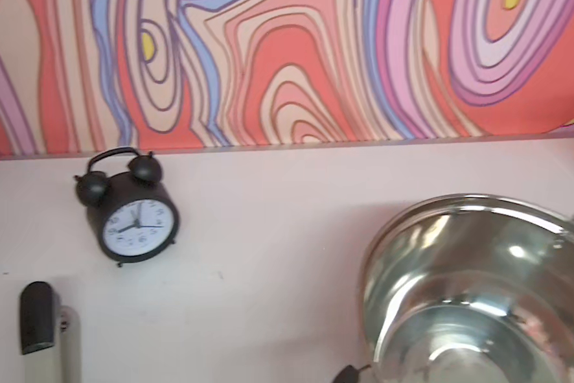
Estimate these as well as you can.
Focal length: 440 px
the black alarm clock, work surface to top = 9.5 centimetres
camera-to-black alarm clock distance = 45.1 centimetres
